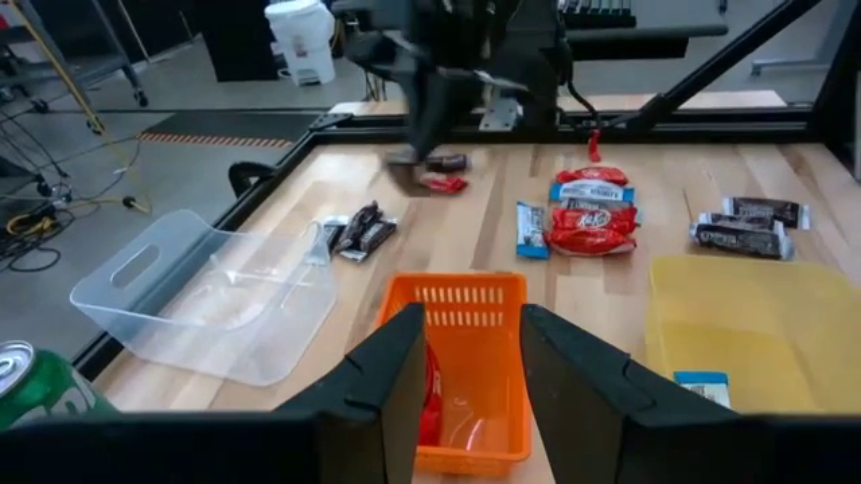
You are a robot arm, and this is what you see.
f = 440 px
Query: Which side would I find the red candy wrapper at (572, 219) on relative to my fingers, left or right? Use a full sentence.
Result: To grasp the red candy wrapper at (572, 219), the jaws have to slide right.
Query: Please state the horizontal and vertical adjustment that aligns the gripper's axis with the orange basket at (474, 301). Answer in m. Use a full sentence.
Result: To line the gripper up with the orange basket at (474, 301) in its own frame, it should move 0.023 m to the right and 0.116 m down.
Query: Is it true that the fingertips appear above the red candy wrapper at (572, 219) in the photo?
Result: No.
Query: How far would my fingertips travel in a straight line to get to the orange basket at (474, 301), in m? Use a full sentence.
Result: From the fingertips, the distance to the orange basket at (474, 301) comes to 0.265 m.
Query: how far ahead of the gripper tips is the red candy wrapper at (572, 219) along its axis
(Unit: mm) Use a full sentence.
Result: The forward offset of the red candy wrapper at (572, 219) from the gripper's fingertips along the gripper's axis is 360 mm.
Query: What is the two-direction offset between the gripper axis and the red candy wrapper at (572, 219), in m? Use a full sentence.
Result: To line the gripper up with the red candy wrapper at (572, 219) in its own frame, it should move 0.139 m to the right and 0.079 m down.
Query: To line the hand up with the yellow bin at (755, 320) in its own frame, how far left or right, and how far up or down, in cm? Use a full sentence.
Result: The sideways and vertical offset from the gripper's axis to the yellow bin at (755, 320) is 24.8 cm to the right and 12.0 cm down.
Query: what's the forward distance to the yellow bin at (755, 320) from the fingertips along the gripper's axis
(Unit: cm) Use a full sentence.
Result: The forward distance from the fingertips along the approach axis to the yellow bin at (755, 320) is 21.1 cm.
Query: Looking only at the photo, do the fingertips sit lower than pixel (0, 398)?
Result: No.
